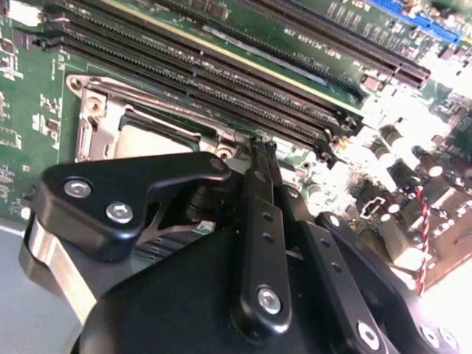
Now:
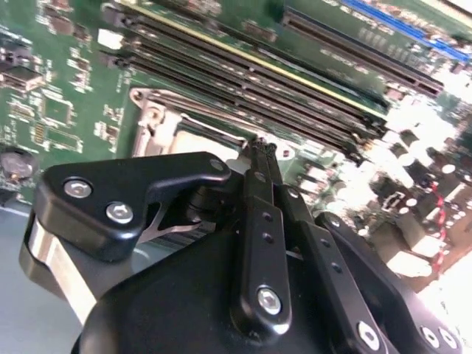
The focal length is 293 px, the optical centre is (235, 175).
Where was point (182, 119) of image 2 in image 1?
[127, 111]
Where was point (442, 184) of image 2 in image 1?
[429, 189]
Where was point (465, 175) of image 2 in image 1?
[456, 178]
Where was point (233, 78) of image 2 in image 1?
[183, 64]
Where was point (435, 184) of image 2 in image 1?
[420, 188]
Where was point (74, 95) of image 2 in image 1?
[4, 83]
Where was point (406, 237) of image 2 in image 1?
[388, 247]
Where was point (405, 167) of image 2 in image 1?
[387, 169]
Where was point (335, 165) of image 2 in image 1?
[307, 165]
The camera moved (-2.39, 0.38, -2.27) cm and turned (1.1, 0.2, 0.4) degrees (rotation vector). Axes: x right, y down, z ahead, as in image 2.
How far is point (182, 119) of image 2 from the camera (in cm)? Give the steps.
Match in image 1: (127, 111)
Lens distortion: small
Corrected for the turn = (127, 111) rotated by (-1.1, -0.2, -0.4) degrees = (126, 118)
Disparity in x = 126 - 182 = -56 px
Pixels from centre = 126 - 235 = -109 px
Depth = (focal length * move right - pixels from centre * move ahead) / disparity = (293 * (-2.39) - (-109) * (-2.27)) / (-56) = (-700.27 - 247.43) / (-56) = -947.7 / (-56) = 16.9 cm
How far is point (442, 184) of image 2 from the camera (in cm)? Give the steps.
Match in image 1: (429, 189)
Lens distortion: small
Corrected for the turn = (429, 189) rotated by (-1.1, -0.2, -0.4) degrees = (428, 193)
Disparity in x = 428 - 442 = -14 px
Pixels from centre = 428 - 235 = 193 px
Depth = (focal length * move right - pixels from centre * move ahead) / disparity = (293 * (-2.39) - 193 * (-2.27)) / (-14) = (-700.27 - (-438.11)) / (-14) = -262.16 / (-14) = 18.7 cm
